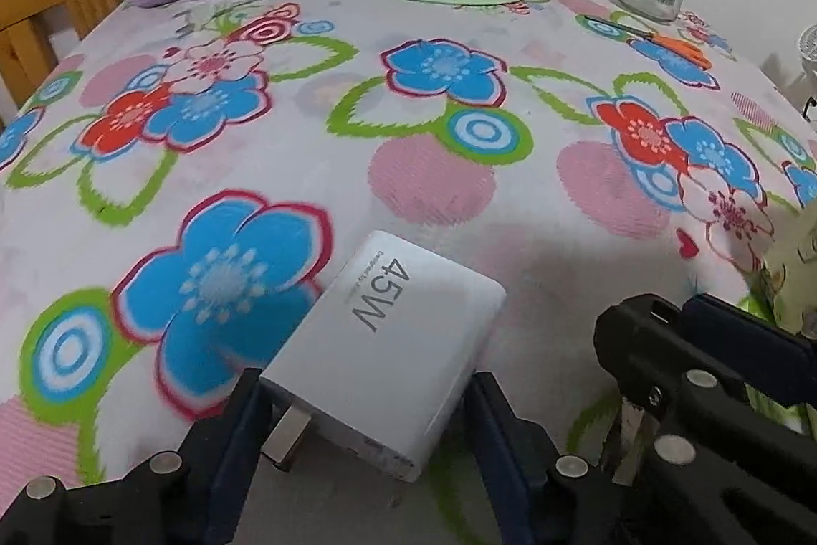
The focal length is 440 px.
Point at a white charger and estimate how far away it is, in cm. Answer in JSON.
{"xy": [396, 338], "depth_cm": 10.8}
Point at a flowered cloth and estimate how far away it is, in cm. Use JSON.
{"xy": [287, 138], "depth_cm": 19.8}
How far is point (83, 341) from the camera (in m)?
0.136
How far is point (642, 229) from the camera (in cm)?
16.2
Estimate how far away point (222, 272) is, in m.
0.153
